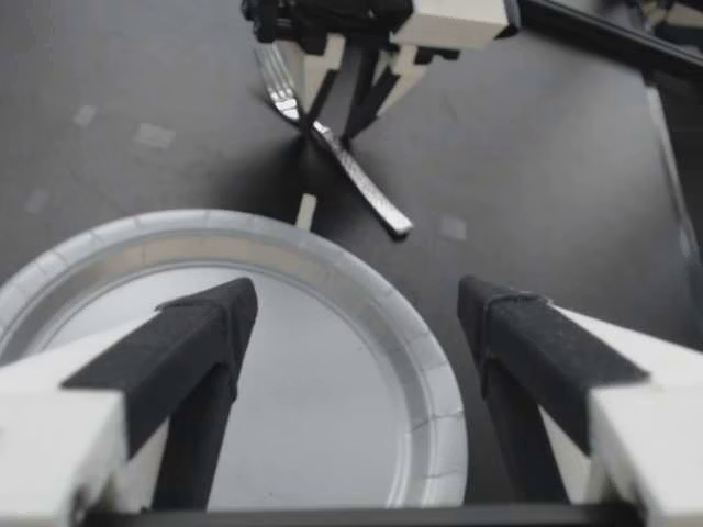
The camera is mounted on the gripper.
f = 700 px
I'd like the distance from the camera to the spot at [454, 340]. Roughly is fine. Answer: approximately 420 millimeters
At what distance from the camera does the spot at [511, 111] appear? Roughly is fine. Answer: approximately 586 millimeters
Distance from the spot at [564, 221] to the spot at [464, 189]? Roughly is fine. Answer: approximately 81 millimeters
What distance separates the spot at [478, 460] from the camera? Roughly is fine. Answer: approximately 383 millimeters
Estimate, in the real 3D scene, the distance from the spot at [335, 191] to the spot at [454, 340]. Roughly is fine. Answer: approximately 125 millimeters
